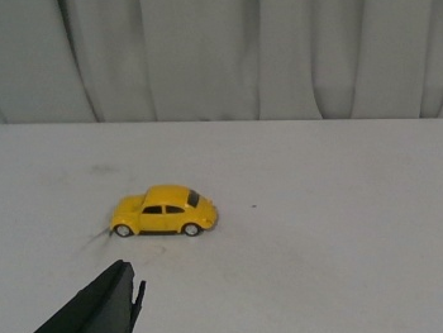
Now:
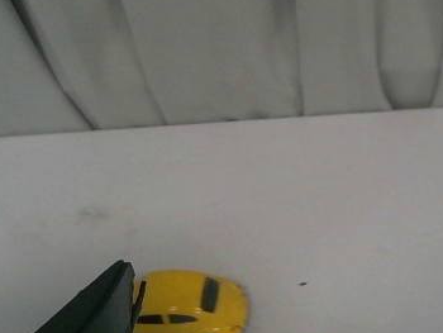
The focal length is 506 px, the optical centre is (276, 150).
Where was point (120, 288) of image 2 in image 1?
on the gripper
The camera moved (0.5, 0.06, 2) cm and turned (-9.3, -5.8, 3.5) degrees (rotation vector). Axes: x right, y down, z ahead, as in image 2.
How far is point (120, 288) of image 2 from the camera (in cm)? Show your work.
Same point in image 1: it moves with the camera, so can't triangulate
Depth by eye ~ 9.2 cm
